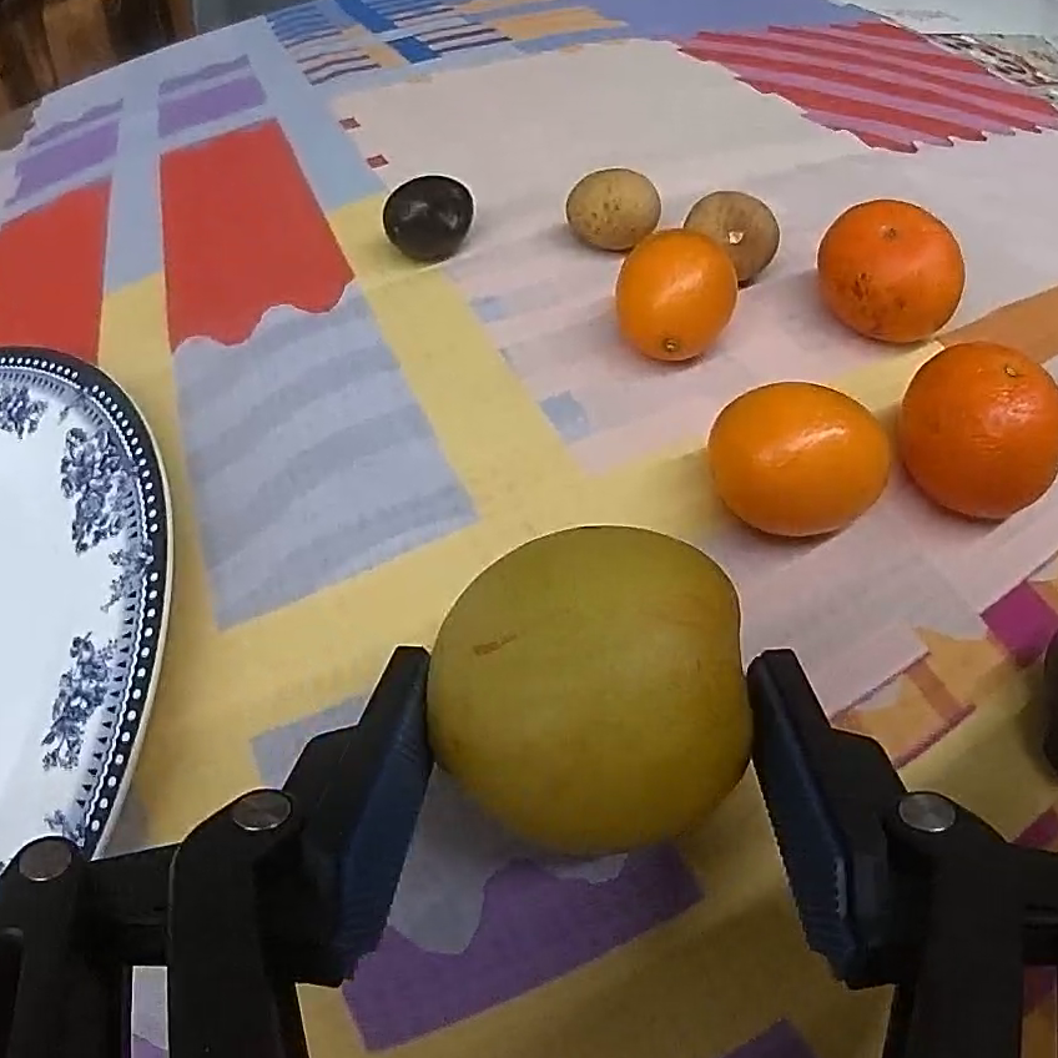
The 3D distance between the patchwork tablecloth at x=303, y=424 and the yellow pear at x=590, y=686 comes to 121 mm.
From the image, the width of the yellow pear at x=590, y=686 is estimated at 43 mm.
